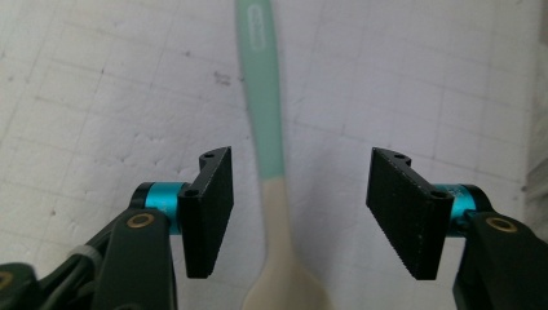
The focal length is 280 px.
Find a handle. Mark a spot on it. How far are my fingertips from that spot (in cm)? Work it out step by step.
Where the fingertips would meet: pixel (299, 171), depth ≈ 11.2 cm
Handle: pixel (261, 111), depth ≈ 13.3 cm
Forward = object depth - fingertip depth = 13.3 - 11.2 = 2.1 cm
Right of the fingertips ≈ -1.6 cm
Down from the fingertips ≈ -2.7 cm
Total distance = √(forward² + right² + down²) = √(2.1² + (-1.6)² + (-2.7)²) = 3.8 cm
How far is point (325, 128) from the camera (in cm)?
13.5
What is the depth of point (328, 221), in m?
0.128
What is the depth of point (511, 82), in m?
0.149
